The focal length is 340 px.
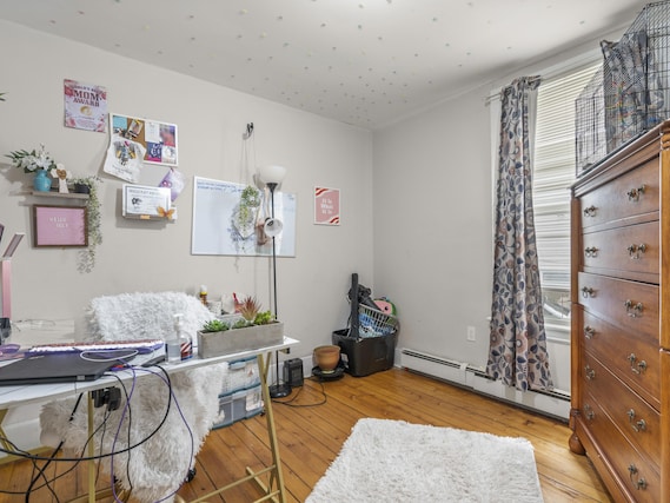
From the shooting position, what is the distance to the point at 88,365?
3.61 ft

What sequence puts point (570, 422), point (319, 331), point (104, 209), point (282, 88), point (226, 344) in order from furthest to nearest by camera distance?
point (319, 331) → point (282, 88) → point (104, 209) → point (570, 422) → point (226, 344)

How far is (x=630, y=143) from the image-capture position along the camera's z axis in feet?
3.63

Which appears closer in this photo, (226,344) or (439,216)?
(226,344)

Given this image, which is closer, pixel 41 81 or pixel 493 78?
pixel 41 81

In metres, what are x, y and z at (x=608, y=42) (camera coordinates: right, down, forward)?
(1.56, -1.19, 1.86)

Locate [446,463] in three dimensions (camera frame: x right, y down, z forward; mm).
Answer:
(585, 1105, 1739)

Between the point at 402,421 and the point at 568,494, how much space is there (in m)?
0.93

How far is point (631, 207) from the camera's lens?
1155 mm

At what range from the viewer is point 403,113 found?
3225 millimetres

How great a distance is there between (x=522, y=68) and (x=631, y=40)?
2.54 feet

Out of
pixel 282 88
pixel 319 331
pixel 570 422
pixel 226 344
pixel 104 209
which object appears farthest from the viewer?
pixel 319 331

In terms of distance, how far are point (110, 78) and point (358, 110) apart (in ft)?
6.28

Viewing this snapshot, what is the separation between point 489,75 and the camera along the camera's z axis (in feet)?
8.30

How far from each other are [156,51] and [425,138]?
7.20ft

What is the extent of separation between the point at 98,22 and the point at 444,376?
11.1 feet

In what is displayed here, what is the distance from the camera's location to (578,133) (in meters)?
2.00

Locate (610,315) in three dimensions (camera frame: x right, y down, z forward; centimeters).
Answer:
(113, 26, 134)

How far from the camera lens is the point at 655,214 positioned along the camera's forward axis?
39.4 inches

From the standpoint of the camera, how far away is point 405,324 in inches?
130

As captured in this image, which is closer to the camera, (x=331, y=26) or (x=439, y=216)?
(x=331, y=26)

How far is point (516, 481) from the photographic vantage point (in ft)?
5.19

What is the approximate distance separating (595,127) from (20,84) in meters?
3.26
